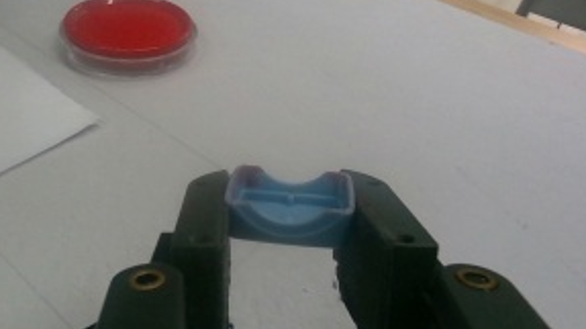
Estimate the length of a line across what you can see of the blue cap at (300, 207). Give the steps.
Physical size ≈ 2.2 cm
Edges: (226, 202), (353, 211)
Apparent size = sqrt((353 - 226)^2 + (211 - 202)^2) = 127 px
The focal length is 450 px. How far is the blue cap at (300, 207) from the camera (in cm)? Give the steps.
Distance from the camera = focal length * physical size / apparent size = 450 * 2.2 / 127 = 7.8 cm
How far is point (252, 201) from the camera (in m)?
0.08
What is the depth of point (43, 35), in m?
0.27
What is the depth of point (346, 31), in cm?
31.8
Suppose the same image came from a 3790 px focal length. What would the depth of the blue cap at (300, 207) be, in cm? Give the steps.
Distance from the camera = focal length * physical size / apparent size = 3790 * 2.2 / 127 = 65.7 cm
